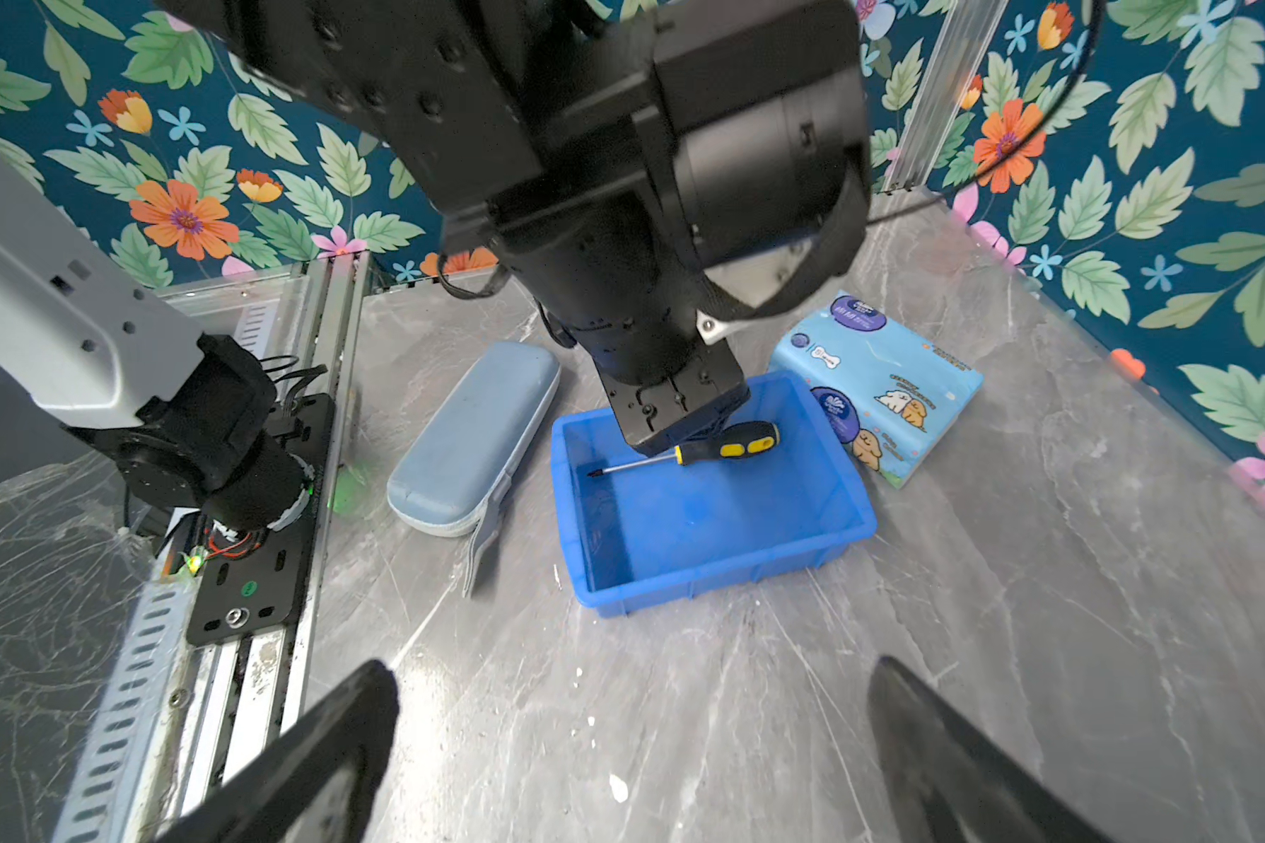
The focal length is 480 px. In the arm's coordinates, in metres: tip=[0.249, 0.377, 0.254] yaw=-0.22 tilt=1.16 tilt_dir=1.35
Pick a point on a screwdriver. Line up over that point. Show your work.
Screwdriver: at (747, 437)
Where the gripper would land: (626, 780)
Error right in the image ≈ 0.102 m
Error up in the image ≈ 0.205 m
Image right, in the arm's axes = (cos(yaw), sin(yaw)) = (cos(-0.22), sin(-0.22)) = (0.976, -0.218)
Image up, in the arm's axes = (-sin(yaw), cos(yaw)) = (0.218, 0.976)
Move = error right · image right + error up · image up = 0.102 · (0.976, -0.218) + 0.205 · (0.218, 0.976) = (0.144, 0.178) m
Target = tip + move = (0.249, 0.377) + (0.144, 0.178) = (0.393, 0.555) m
Length of the move = √(0.144² + 0.178²) = 0.229 m
Lined up already (within 0.02 m)? 0.229 ≥ 0.02, so no
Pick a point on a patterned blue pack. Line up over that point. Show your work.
Patterned blue pack: at (894, 390)
Where the gripper would land: (626, 780)
Error right in the image ≈ 0.209 m
Error up in the image ≈ 0.218 m
Image right, in the arm's axes = (cos(yaw), sin(yaw)) = (cos(-0.22), sin(-0.22)) = (0.976, -0.218)
Image up, in the arm's axes = (-sin(yaw), cos(yaw)) = (0.218, 0.976)
Move = error right · image right + error up · image up = 0.209 · (0.976, -0.218) + 0.218 · (0.218, 0.976) = (0.252, 0.167) m
Target = tip + move = (0.249, 0.377) + (0.252, 0.167) = (0.501, 0.544) m
Length of the move = √(0.252² + 0.167²) = 0.302 m
Lined up already (within 0.02 m)? 0.302 ≥ 0.02, so no
